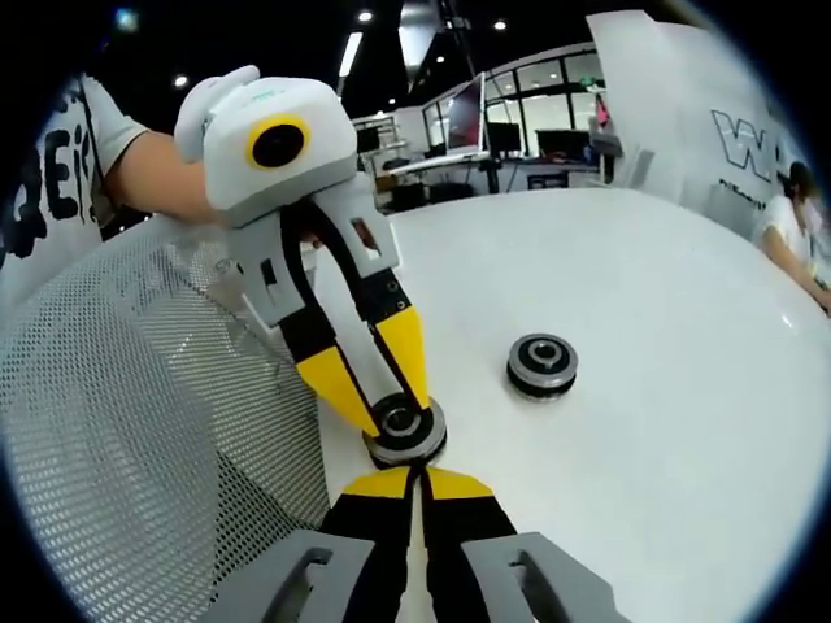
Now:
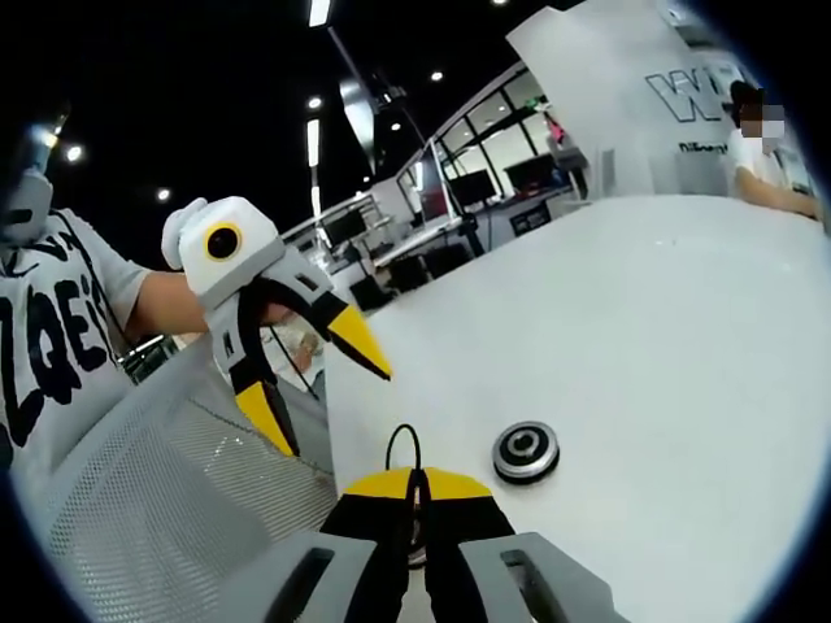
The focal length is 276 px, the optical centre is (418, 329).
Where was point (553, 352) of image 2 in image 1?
[568, 288]
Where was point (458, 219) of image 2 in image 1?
[486, 153]
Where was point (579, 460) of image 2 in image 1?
[591, 388]
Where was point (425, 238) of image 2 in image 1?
[447, 160]
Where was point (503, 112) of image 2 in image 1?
[553, 79]
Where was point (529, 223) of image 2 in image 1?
[545, 186]
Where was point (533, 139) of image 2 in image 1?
[575, 114]
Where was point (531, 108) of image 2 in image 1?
[584, 86]
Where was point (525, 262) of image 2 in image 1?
[544, 211]
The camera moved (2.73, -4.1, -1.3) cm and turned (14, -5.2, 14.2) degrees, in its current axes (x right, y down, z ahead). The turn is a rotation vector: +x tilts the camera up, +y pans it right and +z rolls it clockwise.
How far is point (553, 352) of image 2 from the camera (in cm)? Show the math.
Same point in image 1: (568, 288)
Lens distortion: too large to triangulate
Depth ≈ 23.4 cm
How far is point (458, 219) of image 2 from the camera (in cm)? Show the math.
Same point in image 1: (486, 153)
Lens distortion: too large to triangulate
Depth ≈ 64.0 cm
